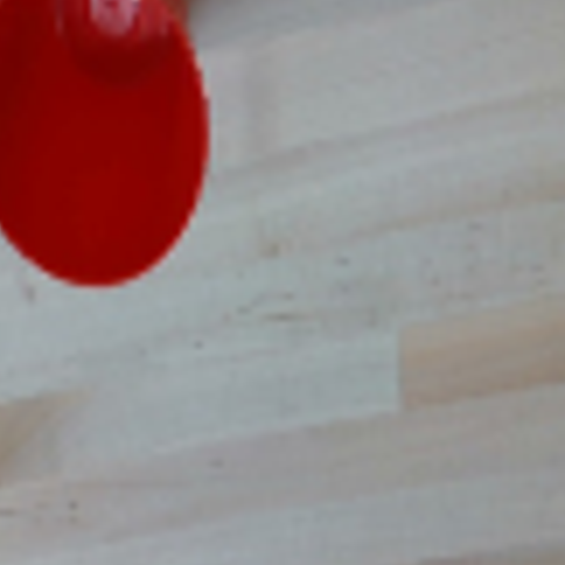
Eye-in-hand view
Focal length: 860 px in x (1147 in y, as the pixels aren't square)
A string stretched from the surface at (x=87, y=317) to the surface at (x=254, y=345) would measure 75 millimeters.
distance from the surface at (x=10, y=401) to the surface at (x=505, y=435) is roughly 229 millimeters
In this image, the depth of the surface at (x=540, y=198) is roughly 365 millimeters.
